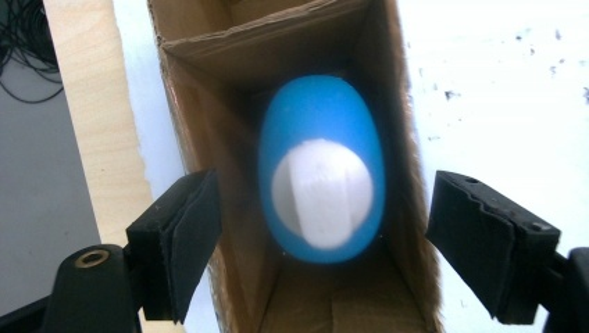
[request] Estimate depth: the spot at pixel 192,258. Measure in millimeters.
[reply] 78 millimetres
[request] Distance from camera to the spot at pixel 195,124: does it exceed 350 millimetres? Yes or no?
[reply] No
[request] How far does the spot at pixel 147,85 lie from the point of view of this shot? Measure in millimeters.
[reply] 310 millimetres
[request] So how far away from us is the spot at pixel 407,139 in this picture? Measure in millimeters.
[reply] 120 millimetres
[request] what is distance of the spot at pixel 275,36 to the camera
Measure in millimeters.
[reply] 139 millimetres
